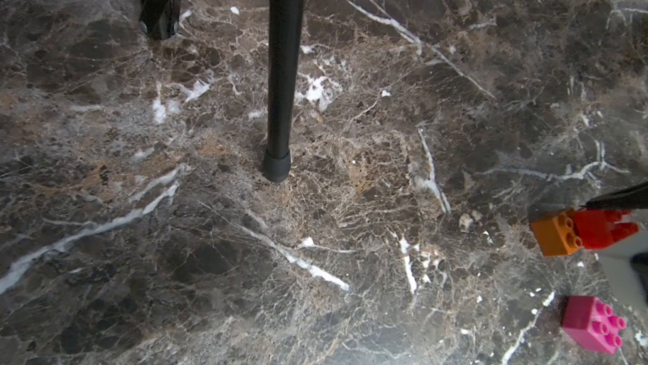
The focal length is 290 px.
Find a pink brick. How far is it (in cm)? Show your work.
Location: (591, 324)
Edge pixels: (587, 349), (600, 300)
Size in the image = sqrt((600 - 587)^2 + (349 - 300)^2) = 51 px
Physical size: about 4.1 cm
Distance = focal length * physical size / size in the image = 290 * 4.1 / 51 = 23.3 cm
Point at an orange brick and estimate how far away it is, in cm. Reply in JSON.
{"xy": [557, 239], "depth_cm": 24.9}
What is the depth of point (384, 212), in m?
0.224
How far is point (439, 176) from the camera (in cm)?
24.7
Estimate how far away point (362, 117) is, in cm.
23.6
